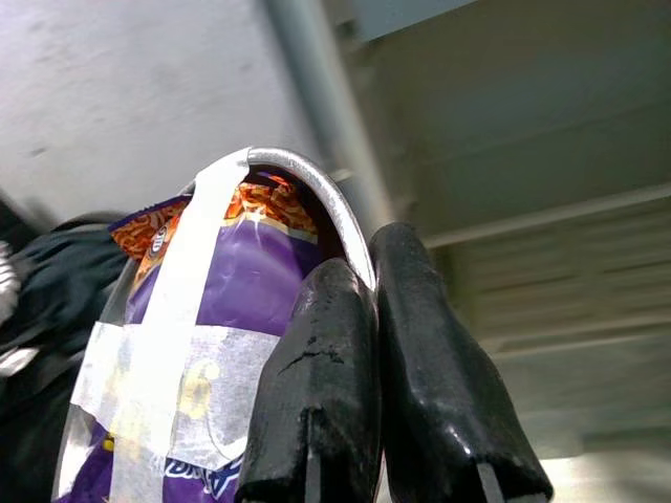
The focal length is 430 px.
> Is point (351,249) nearer than 0.063 m to the camera or not?
(A) Yes
(B) No
B
> depth of point (139,474)
(A) 0.112 m
(B) 0.180 m
A
> So how far away from us is point (103,118) in this picture?
(A) 2.174 m
(B) 3.404 m
(C) 0.887 m
(D) 1.389 m
C
> Please tell me the depth of point (194,459) as seen from the camera.
(A) 0.105 m
(B) 0.245 m
(C) 0.160 m
(D) 0.068 m
A
